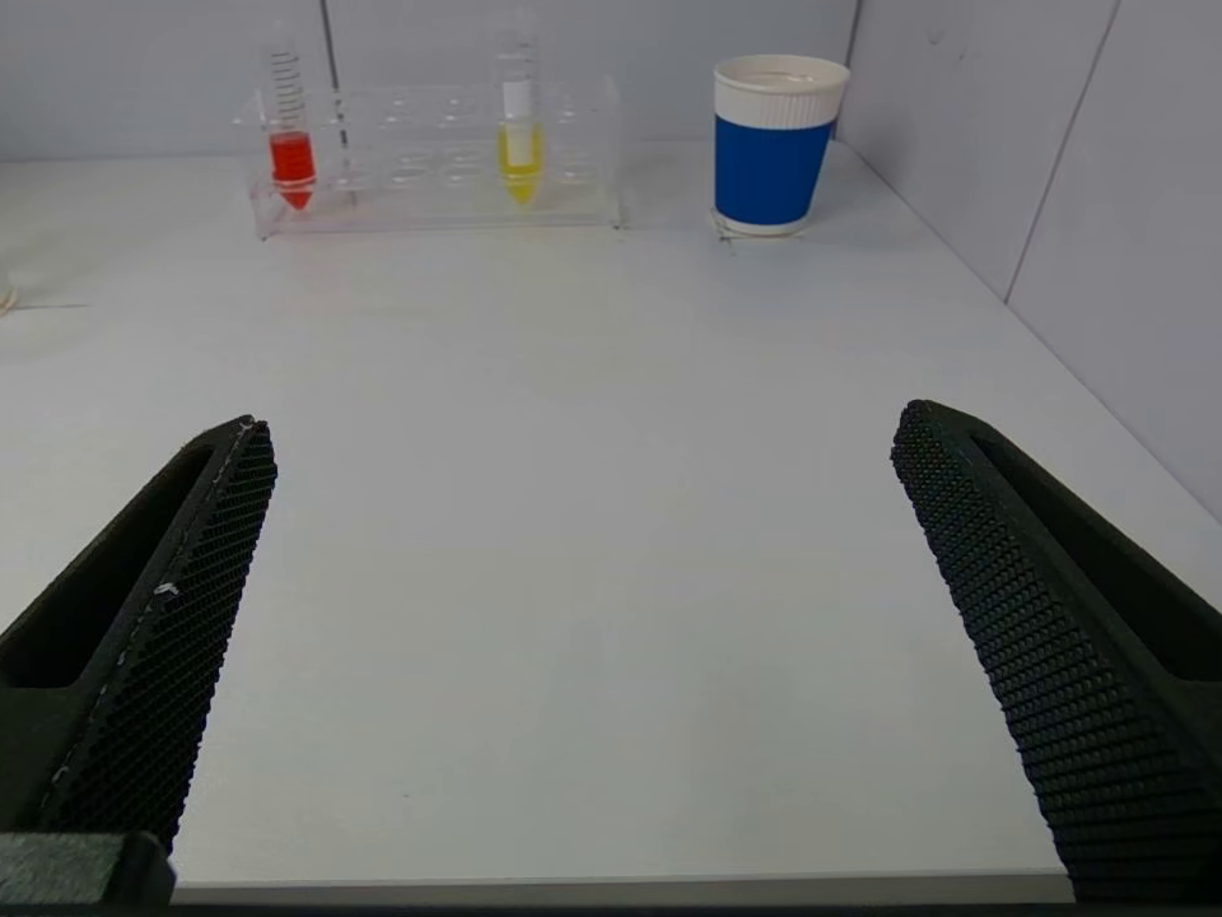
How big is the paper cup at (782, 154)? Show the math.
True size ≈ 10.9 cm
Edge pixels: (782, 55), (782, 233)
Size in pixels = 233 - 55 = 178 px
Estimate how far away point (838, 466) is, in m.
0.34
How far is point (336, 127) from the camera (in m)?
0.66
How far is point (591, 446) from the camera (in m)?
0.36
